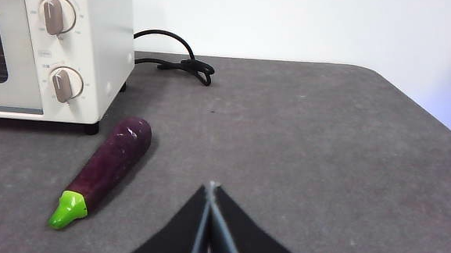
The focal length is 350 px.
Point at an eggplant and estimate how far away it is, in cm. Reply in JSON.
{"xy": [127, 142], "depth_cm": 37.8}
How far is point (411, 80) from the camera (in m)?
0.845
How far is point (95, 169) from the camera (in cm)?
33.8
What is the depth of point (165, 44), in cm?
78.9
